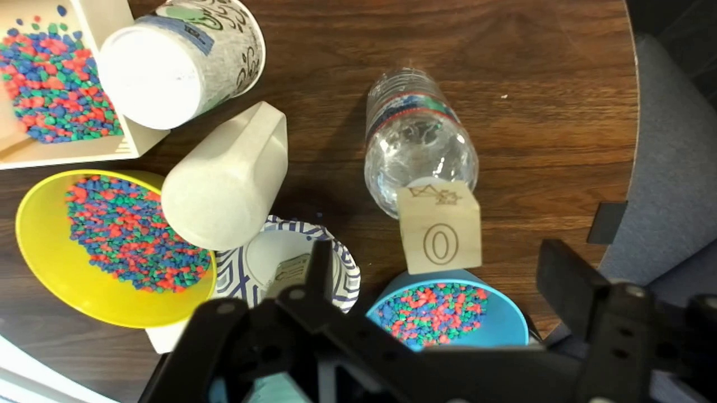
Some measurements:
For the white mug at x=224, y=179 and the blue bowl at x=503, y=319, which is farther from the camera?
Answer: The blue bowl
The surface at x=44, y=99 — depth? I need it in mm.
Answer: 353mm
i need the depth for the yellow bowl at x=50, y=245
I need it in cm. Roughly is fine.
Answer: 39cm
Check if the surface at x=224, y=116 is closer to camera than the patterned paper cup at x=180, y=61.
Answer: Nope
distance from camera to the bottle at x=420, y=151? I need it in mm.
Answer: 211mm
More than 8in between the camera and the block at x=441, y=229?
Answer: Nope
